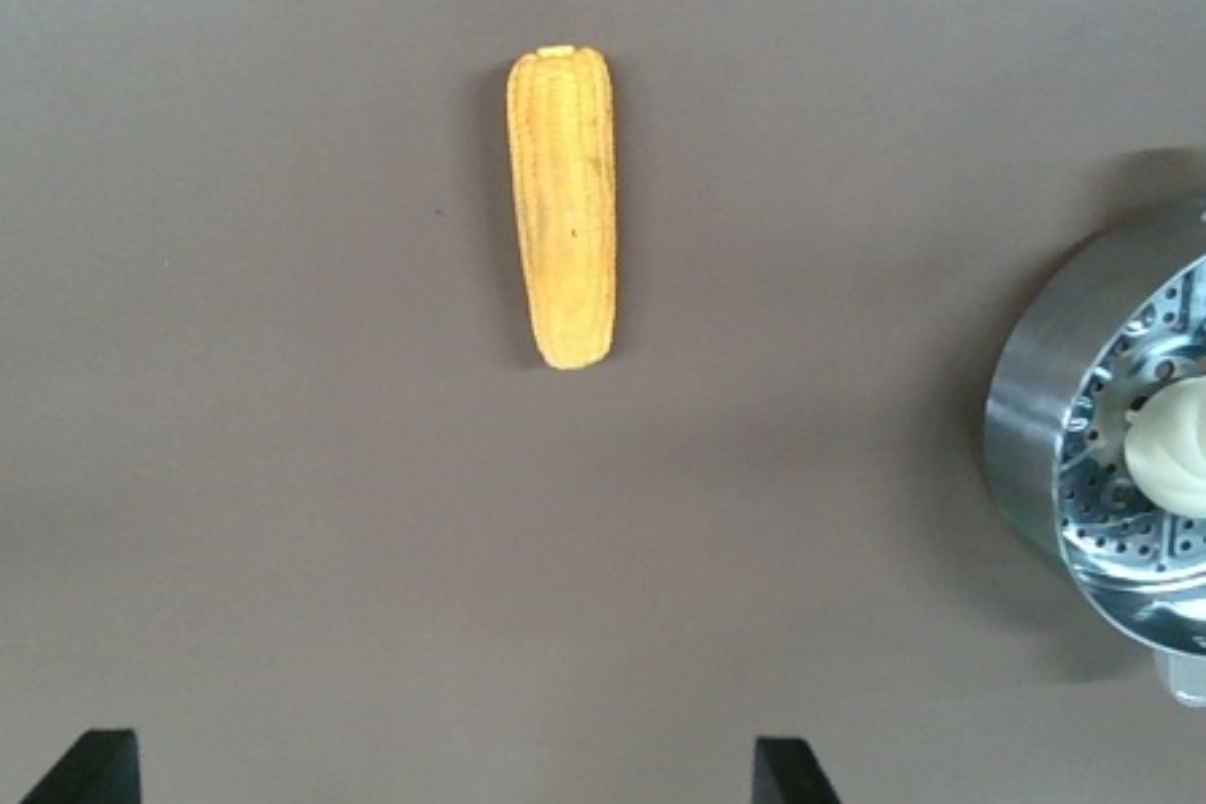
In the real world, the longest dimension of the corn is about 155 millimetres.
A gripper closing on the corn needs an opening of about 47 millimetres.
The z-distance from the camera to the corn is 477 millimetres.
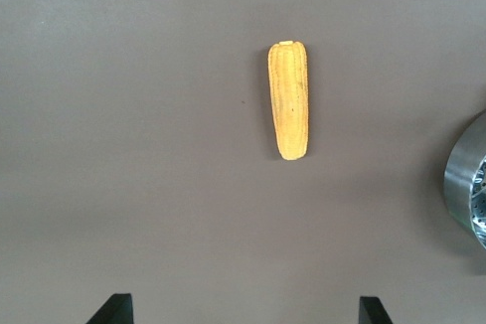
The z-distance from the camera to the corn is 476 millimetres.
